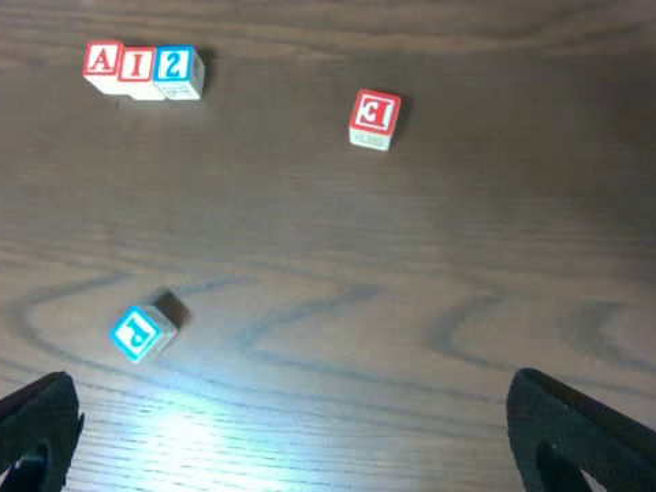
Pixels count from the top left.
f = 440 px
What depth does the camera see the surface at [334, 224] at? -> 33 cm
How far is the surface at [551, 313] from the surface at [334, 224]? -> 16 cm
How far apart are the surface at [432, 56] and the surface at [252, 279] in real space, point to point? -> 22 cm
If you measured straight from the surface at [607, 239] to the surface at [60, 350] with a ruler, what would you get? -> 41 cm
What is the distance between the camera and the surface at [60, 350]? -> 33 cm
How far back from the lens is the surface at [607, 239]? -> 32 cm
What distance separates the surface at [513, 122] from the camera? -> 34 cm
